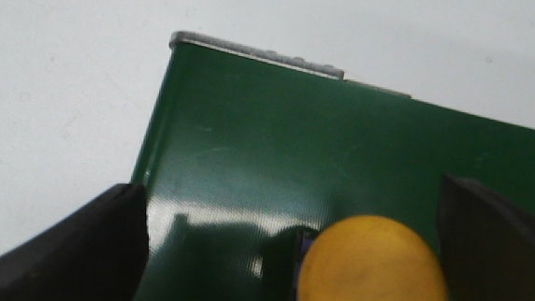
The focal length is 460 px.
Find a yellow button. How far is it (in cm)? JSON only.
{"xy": [374, 283], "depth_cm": 10.0}
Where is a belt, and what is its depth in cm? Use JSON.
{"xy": [272, 145], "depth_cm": 19.6}
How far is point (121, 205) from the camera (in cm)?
9.7
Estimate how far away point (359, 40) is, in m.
0.29
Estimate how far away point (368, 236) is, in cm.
10.6
